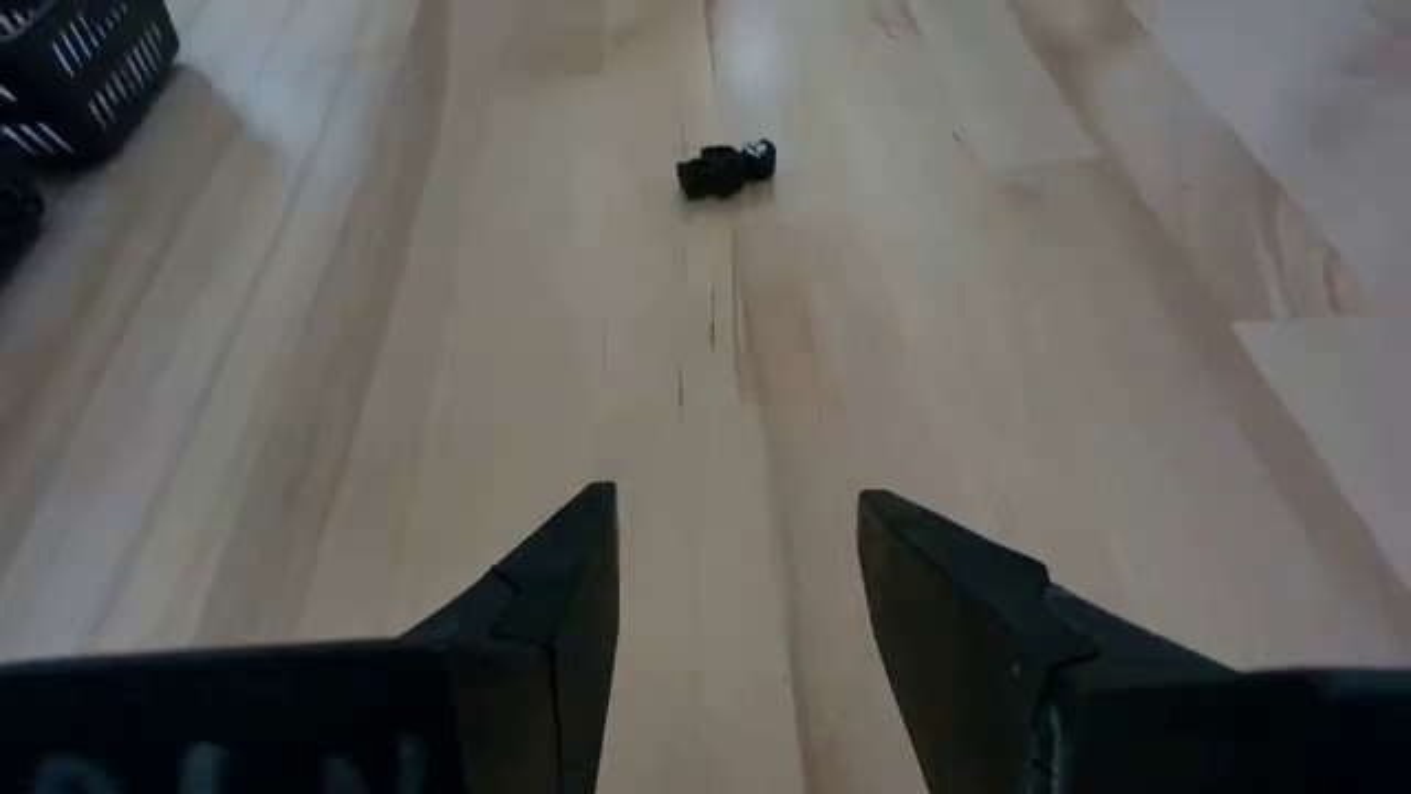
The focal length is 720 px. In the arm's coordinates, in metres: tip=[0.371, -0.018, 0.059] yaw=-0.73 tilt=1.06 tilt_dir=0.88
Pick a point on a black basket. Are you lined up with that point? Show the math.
Black basket: at (84, 47)
Going straight down, the gripper lands at: (776, 664)
Offset right in the picture ≈ -0.250 m
Offset up in the picture ≈ 0.223 m
Picture right, in the arm's axes = (cos(yaw), sin(yaw)) = (cos(-0.73), sin(-0.73)) = (0.745, -0.667)
Picture up, in the arm's axes = (-sin(yaw), cos(yaw)) = (0.667, 0.745)
Move = offset right × picture right + offset up × picture up = -0.250 × (0.745, -0.667) + 0.223 × (0.667, 0.745) = (-0.038, 0.333) m
Target = tip + move = (0.371, -0.018) + (-0.038, 0.333) = (0.333, 0.315) m
Length of the move = √((-0.038)² + 0.333²) = 0.335 m
Lined up (within 0.02 m)? 0.335 ≥ 0.02, so no
